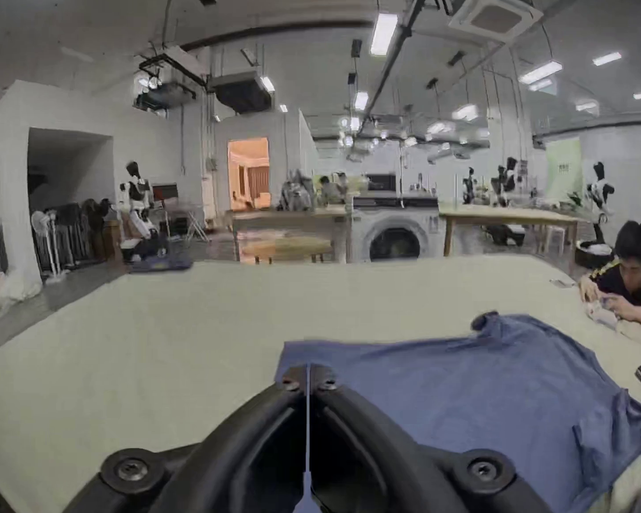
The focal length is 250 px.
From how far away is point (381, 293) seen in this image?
2.537ft

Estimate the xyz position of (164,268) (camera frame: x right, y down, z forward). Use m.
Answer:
(-0.679, 0.055, 0.966)

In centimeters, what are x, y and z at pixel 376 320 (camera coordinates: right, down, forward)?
(14.2, 16.1, 61.0)

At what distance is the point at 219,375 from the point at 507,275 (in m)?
1.037

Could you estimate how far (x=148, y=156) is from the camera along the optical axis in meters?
4.298

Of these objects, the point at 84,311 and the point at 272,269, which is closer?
the point at 84,311

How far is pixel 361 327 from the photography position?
22.97 inches

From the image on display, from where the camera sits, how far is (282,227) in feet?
5.644

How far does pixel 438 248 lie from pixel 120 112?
5.655 metres

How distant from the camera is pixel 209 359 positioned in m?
0.444

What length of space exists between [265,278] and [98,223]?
447.0cm

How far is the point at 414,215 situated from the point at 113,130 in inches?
204.03

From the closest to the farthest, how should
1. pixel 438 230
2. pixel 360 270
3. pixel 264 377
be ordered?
pixel 264 377
pixel 360 270
pixel 438 230

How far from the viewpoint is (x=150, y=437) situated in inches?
9.68

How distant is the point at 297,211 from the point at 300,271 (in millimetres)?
901

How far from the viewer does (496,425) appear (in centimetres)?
26.7

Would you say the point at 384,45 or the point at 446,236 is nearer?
the point at 446,236

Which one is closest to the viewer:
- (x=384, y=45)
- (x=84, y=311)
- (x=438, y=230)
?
(x=84, y=311)

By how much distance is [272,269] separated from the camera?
105.1 cm

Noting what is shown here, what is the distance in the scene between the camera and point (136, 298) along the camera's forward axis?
0.687 metres

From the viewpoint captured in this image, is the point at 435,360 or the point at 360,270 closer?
the point at 435,360

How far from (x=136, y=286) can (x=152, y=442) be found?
741 mm

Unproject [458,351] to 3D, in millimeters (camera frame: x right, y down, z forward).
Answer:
(288, 195, 453)
